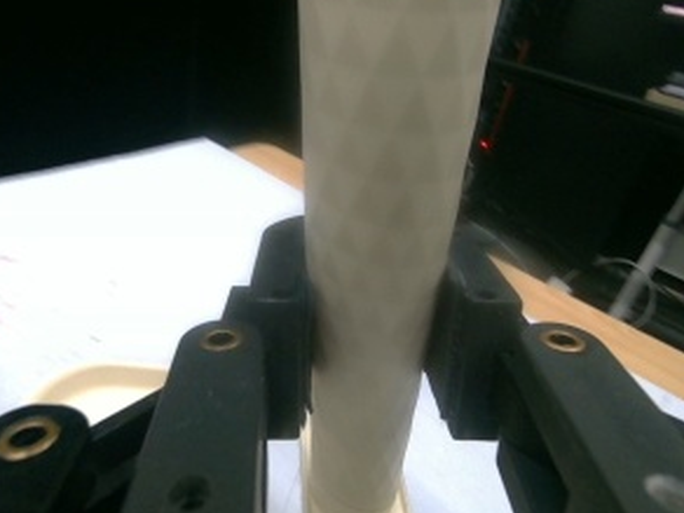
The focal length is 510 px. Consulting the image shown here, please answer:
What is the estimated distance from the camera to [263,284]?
3.22 inches

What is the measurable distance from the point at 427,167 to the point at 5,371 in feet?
0.963

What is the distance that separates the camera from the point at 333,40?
0.061 m

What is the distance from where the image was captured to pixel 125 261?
1.236 feet

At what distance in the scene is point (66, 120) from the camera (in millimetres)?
1035

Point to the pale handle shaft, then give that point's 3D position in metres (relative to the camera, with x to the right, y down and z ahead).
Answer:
[387,200], at (0.006, -0.008, 0.071)

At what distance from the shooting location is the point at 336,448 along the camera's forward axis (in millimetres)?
110

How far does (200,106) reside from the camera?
4.339 ft

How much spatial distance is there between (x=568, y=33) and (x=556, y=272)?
32.24 inches

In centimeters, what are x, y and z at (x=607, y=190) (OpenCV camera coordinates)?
(83.1, -20.6, 162.2)

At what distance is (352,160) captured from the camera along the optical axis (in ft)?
0.226

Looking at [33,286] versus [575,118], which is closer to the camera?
[33,286]

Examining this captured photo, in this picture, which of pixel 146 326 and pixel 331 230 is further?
pixel 146 326

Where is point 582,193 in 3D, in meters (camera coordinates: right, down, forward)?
(0.787, -0.209, 1.700)

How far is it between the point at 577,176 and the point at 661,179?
26.9 centimetres

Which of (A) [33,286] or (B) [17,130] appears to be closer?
(A) [33,286]

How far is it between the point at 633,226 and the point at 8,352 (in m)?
1.689

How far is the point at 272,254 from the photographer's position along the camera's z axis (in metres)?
0.092
